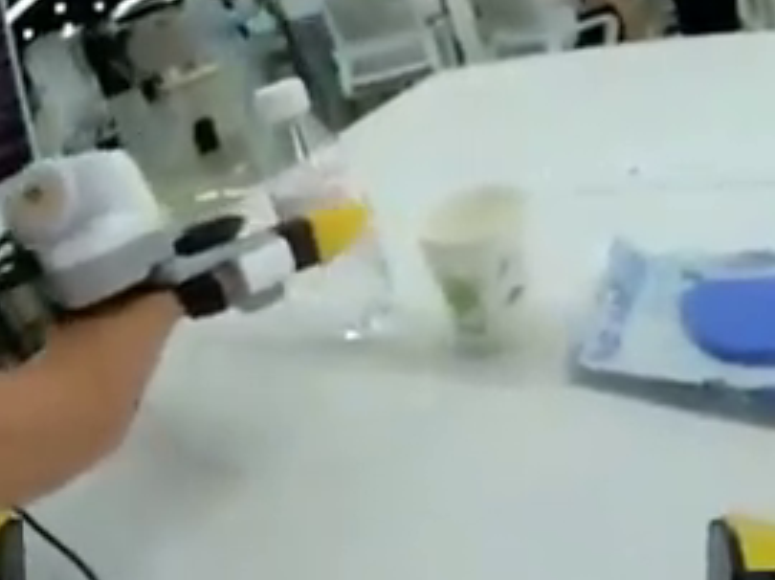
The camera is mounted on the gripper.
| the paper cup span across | 5.2 cm |
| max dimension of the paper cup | 9.6 cm |
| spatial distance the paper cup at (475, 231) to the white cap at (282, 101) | 13.9 cm |
